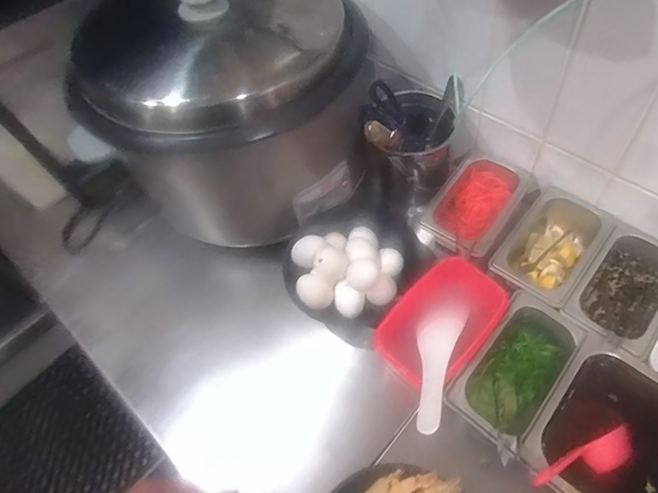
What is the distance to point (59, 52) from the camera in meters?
0.74

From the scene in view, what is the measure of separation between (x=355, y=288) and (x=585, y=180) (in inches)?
13.48

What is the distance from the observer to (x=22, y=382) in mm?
1634

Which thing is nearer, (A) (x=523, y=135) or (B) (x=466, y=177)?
(A) (x=523, y=135)

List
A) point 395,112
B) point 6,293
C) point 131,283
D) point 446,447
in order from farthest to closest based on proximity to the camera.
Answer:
point 6,293
point 131,283
point 395,112
point 446,447

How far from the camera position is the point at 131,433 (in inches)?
57.51

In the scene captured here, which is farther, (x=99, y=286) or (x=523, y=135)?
(x=99, y=286)

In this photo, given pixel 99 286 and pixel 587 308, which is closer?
pixel 587 308

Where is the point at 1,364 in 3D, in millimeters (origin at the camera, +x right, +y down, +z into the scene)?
(-1014, 369, 1590)

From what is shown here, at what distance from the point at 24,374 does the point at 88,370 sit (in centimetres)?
19.9

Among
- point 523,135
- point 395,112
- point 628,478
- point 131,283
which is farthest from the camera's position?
point 131,283

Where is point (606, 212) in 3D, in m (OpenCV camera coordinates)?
(0.380, -0.047, 0.575)

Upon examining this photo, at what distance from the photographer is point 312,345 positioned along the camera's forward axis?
2.253 feet

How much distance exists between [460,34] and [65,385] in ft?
5.32

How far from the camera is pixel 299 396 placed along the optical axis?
674 mm

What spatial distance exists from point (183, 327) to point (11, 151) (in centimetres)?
41.2

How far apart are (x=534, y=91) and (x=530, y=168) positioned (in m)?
0.12

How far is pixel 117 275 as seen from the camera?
0.76m

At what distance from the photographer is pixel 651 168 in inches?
19.27

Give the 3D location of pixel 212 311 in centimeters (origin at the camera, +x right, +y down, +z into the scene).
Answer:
(-16.6, 9.6, 70.5)

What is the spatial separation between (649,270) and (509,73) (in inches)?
12.73

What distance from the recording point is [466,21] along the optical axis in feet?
1.77

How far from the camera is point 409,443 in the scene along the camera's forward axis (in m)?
0.54
